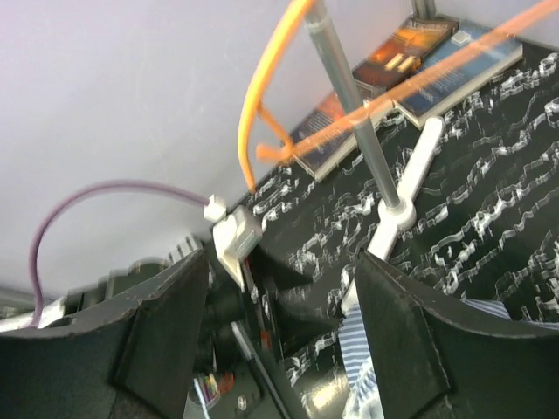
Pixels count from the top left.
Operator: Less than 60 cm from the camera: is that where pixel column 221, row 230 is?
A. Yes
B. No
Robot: A. Yes
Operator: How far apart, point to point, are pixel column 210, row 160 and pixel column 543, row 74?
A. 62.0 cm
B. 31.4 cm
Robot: A. 62.0 cm
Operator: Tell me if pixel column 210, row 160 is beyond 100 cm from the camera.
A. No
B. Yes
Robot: A. No
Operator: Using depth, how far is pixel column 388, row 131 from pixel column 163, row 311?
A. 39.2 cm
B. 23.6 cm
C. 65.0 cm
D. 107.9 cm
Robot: C. 65.0 cm
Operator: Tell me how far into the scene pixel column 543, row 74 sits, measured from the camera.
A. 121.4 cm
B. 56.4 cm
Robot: B. 56.4 cm
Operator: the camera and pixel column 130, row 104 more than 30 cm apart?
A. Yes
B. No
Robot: A. Yes
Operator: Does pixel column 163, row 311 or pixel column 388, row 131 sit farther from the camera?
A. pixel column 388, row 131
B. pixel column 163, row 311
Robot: A. pixel column 388, row 131
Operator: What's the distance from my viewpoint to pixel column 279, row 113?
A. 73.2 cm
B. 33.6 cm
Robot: A. 73.2 cm
